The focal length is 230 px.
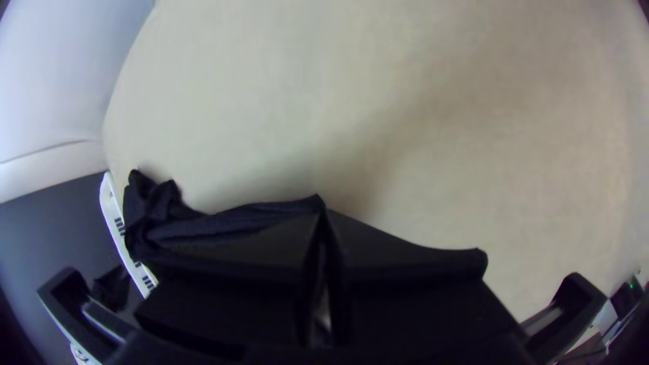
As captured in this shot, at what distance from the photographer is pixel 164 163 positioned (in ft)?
0.90

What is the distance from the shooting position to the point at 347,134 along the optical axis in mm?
162

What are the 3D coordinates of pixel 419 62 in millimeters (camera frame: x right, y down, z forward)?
(61, -60, 133)

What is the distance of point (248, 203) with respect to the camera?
0.695 ft

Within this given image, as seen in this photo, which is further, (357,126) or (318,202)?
(318,202)

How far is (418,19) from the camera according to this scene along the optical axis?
0.417 ft

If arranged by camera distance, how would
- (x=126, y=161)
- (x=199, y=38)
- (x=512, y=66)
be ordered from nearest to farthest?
(x=512, y=66)
(x=199, y=38)
(x=126, y=161)

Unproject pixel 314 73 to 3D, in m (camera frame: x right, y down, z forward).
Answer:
(-0.008, -0.060, 0.163)

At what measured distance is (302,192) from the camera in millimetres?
186

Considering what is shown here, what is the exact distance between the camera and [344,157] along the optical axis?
0.17 meters

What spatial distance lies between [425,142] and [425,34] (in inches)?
2.88

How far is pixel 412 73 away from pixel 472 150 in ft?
0.21

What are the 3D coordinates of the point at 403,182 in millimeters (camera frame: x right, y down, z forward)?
(53, 19, 152)

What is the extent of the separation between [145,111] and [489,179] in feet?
1.42

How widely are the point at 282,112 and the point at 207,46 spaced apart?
12.4 cm

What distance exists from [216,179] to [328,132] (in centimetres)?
13.8

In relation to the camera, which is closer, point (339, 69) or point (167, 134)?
point (339, 69)

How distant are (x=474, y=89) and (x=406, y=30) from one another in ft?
0.19

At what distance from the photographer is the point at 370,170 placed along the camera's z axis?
16.0 centimetres

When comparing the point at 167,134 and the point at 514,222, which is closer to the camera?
the point at 514,222

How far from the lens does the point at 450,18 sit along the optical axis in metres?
0.12

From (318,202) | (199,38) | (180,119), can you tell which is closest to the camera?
(318,202)

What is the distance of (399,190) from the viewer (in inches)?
6.07
